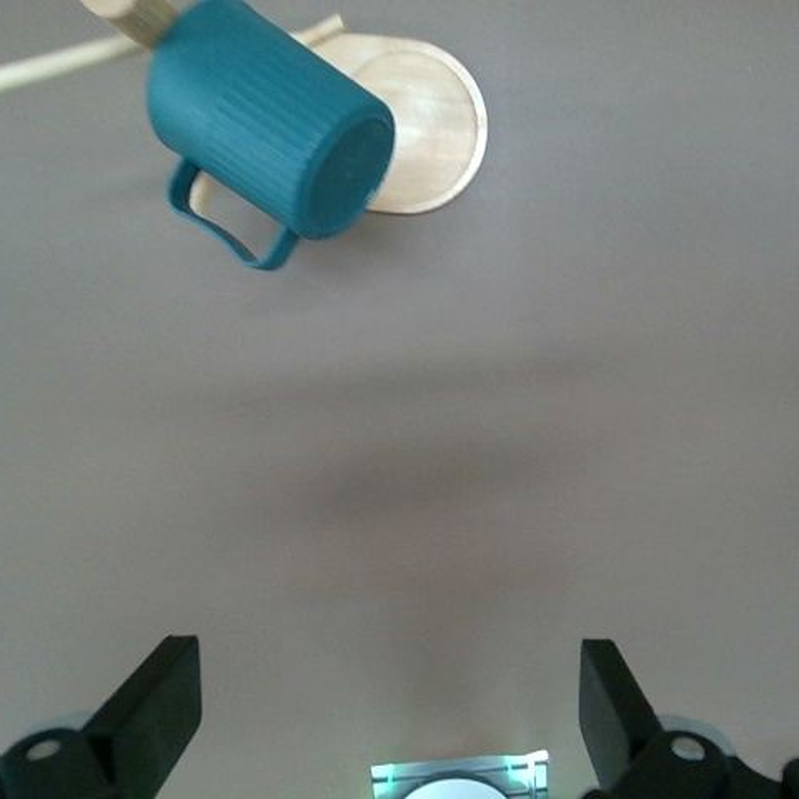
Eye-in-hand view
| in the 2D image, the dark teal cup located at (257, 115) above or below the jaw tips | above |
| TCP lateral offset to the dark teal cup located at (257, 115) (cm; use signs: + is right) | -7.0 |
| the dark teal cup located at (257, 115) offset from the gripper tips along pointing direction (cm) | 14.3 |
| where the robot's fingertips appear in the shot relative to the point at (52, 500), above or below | below |
